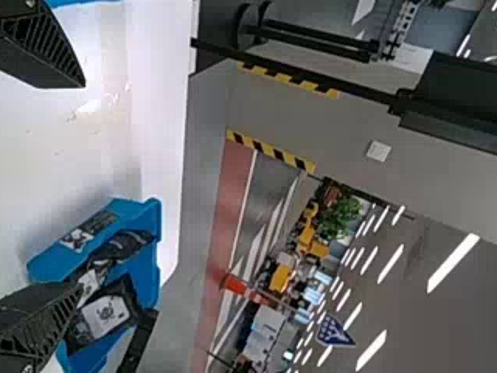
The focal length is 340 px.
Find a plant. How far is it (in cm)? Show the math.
Position in the image: (342, 212)
Endpoints: (327, 209), (347, 224)
Size in the image = √((347 - 327)² + (224 - 209)²) = 25 px
Actual size ≈ 78.3 cm
Depth = focal length · actual size / size in the image = 340 · 78.3 / 25 = 1064.9 cm
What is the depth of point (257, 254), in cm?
693.8
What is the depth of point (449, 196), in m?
2.179
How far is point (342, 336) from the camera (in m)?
4.328
